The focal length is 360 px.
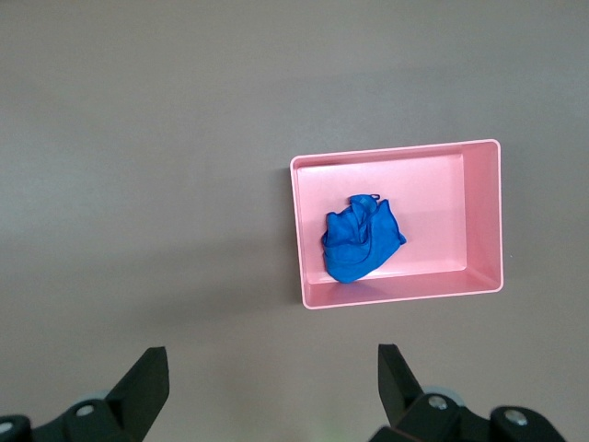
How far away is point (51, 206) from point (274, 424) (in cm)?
59.1

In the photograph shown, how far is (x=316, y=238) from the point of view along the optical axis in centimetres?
65.2

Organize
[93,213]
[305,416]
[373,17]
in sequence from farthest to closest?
[305,416], [93,213], [373,17]

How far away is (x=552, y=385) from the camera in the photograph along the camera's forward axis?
2.258 ft

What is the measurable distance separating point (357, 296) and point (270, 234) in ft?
0.624

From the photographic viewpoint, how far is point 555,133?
2.059 feet

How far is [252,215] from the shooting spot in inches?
25.45

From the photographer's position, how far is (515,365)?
0.683 m

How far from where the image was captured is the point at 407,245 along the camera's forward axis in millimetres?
654

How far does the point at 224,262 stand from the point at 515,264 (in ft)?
1.777

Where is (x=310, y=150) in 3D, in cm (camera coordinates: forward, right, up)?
(63.2, 2.4, 12.7)

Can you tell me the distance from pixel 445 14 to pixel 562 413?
0.786 m

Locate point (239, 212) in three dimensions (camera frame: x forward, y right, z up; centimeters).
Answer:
(64.6, -10.3, 1.8)

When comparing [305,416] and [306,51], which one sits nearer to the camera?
[306,51]

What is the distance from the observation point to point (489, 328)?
26.52 inches

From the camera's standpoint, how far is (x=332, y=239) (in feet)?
2.062

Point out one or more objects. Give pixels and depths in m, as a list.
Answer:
- pink bin (479, 211): 0.609 m

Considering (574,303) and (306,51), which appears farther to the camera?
(574,303)
